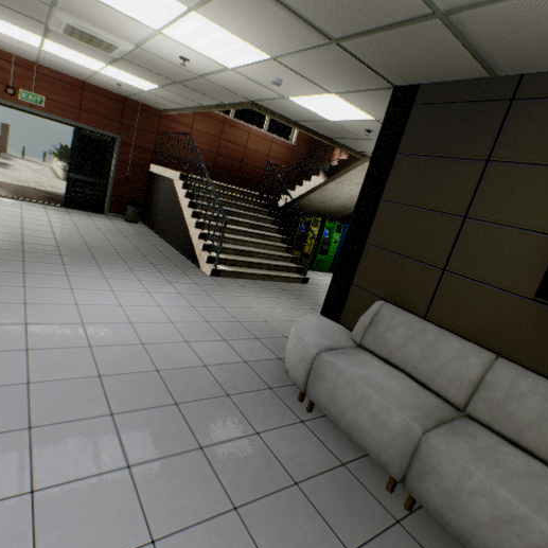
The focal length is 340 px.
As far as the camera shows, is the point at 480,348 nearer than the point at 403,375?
Yes

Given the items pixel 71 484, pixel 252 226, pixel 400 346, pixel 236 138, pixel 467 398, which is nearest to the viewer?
pixel 71 484

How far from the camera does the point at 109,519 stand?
5.82ft

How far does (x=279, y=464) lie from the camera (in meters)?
2.48

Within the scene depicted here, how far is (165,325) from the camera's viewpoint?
409 cm

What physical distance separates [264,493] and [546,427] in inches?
76.2

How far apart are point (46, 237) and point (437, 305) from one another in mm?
6480

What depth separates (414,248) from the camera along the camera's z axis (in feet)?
11.2

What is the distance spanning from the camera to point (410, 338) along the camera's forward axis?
315 cm

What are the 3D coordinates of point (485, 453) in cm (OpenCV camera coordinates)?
(137, 116, 225)

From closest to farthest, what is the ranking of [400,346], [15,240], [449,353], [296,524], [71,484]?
[71,484]
[296,524]
[449,353]
[400,346]
[15,240]

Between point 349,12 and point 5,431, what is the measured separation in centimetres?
376

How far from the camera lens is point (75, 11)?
3.98 meters

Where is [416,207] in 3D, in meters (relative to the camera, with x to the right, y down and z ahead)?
(1.42, -0.67, 3.44)

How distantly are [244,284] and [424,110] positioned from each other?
436cm

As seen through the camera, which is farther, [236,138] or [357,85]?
[236,138]

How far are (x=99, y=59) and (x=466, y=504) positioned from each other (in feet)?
25.5

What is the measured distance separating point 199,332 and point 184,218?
14.8ft

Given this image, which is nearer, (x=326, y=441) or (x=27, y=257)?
(x=326, y=441)

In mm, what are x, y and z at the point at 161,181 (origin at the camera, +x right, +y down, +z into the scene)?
(-3183, -2604, 9473)

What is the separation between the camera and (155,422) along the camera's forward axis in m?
2.53

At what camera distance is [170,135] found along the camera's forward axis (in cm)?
1005

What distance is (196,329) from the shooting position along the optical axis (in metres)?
4.24
